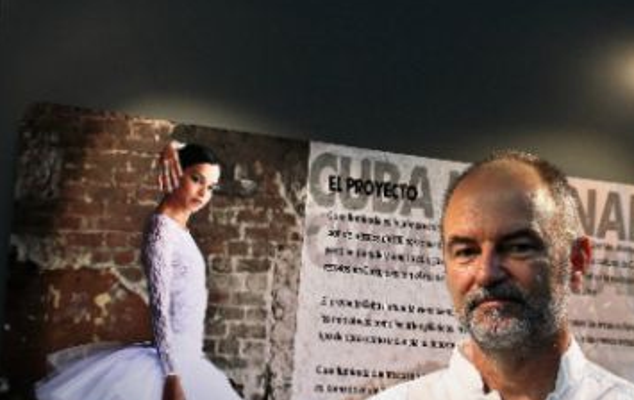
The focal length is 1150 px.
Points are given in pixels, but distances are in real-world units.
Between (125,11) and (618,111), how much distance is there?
53.0 inches

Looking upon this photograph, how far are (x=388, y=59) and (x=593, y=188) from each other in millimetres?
655

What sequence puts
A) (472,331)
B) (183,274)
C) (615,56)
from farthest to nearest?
(615,56) > (183,274) > (472,331)

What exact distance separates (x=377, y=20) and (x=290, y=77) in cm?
29

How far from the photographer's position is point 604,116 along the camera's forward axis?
3.10 metres

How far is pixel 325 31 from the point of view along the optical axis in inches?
113

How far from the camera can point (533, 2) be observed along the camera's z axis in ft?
10.0

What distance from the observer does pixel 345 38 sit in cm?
287

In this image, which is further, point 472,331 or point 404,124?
point 404,124

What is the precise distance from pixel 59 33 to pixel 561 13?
132 cm

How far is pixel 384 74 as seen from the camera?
2.90 m

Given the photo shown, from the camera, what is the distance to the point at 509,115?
3002 mm

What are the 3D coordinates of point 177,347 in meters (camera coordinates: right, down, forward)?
(-0.31, 0.33, 2.62)

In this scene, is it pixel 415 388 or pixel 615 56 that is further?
pixel 615 56

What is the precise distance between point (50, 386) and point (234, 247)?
0.51 meters

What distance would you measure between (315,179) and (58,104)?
61 centimetres

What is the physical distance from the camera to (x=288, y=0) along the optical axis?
9.30 ft

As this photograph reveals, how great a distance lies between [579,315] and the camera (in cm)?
293

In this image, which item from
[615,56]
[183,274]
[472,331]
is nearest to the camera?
[472,331]

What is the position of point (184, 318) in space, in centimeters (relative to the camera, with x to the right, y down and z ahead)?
(-30, 27, 263)

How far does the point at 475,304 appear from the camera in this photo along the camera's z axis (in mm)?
2227

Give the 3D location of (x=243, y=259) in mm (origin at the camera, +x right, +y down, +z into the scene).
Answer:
(-170, 139, 2687)

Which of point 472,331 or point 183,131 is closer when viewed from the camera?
point 472,331
